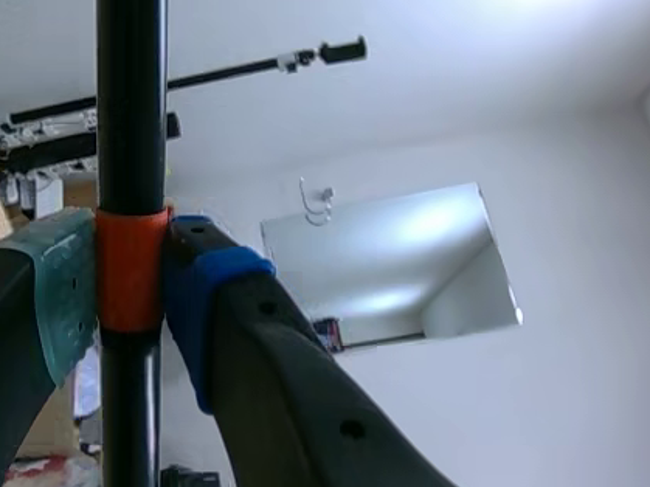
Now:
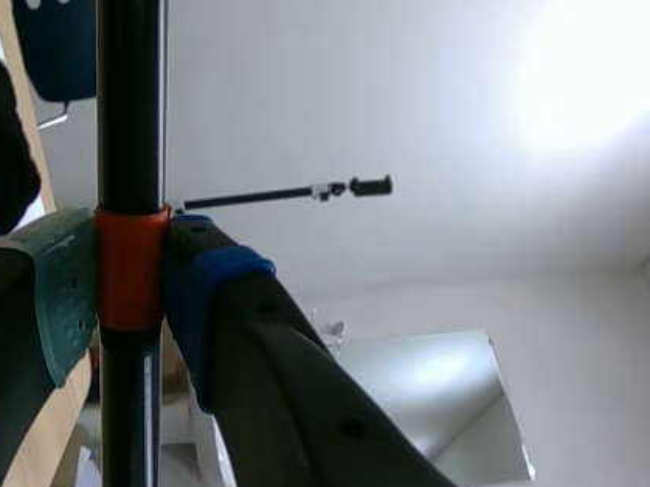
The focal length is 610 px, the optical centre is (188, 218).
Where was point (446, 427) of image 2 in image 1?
[435, 275]
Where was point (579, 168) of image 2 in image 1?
[574, 3]
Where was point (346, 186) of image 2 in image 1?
[315, 54]
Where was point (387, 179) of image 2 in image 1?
[360, 41]
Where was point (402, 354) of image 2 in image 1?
[391, 213]
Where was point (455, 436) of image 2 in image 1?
[445, 284]
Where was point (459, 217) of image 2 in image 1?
[446, 69]
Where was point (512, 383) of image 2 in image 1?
[500, 232]
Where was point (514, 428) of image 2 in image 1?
[502, 276]
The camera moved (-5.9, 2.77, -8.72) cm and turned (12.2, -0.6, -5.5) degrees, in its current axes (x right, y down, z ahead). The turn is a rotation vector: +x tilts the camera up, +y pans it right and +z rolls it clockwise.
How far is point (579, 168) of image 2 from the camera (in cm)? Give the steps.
Same point in image 1: (574, 3)
Lens distortion: too large to triangulate
Depth ≈ 212.7 cm
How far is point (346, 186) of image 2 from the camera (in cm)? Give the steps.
Same point in image 1: (315, 54)
Lens distortion: small
Without the rotation = (315, 54) rotated by (-12.2, 0.6, 5.5) degrees = (326, 200)
Parallax in x = 326 − 346 = -20 px
Pixels from centre = 326 − 188 = 138 px
Depth = (focal length × move right − pixels from centre × move ahead) ÷ parallax = (610 × (-5.9) − 138 × (-8.72)) ÷ (-20) = (-3599 − (-1203.36)) ÷ (-20) = -2395.64 ÷ (-20) = 119.8 cm
